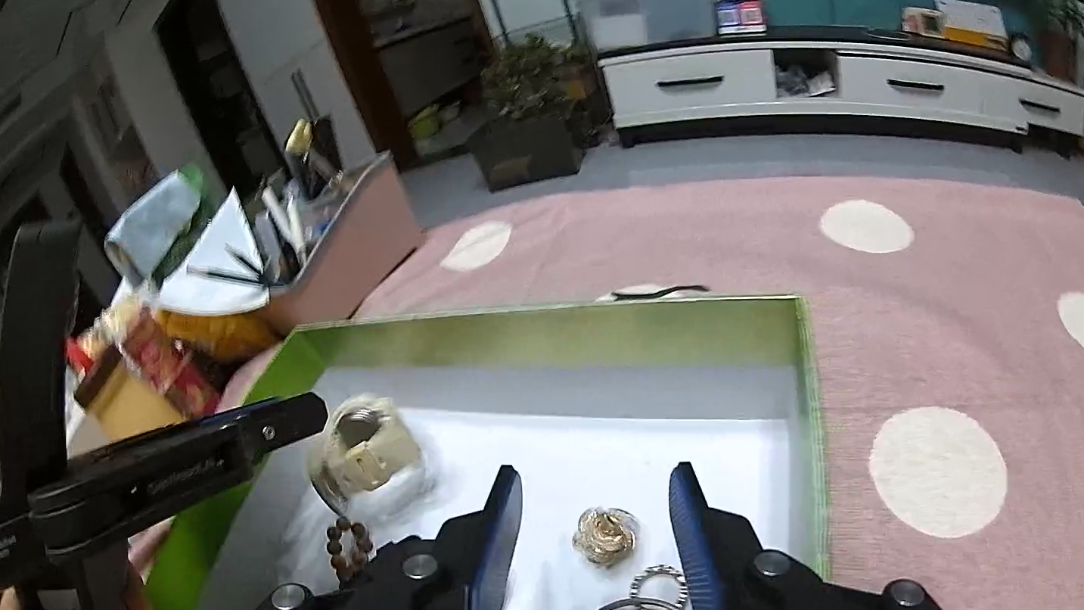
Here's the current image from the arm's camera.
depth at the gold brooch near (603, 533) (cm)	17.6
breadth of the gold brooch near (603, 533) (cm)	2.5
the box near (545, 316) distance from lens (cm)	18.8
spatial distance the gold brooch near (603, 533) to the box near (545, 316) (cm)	9.1
